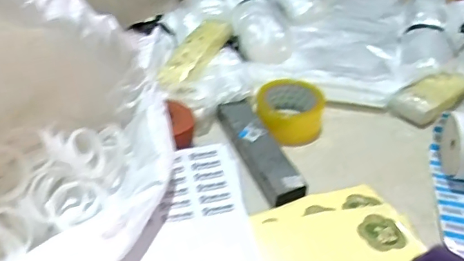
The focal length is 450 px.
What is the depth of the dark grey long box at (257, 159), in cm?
64.1
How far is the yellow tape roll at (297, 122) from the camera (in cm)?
69.6
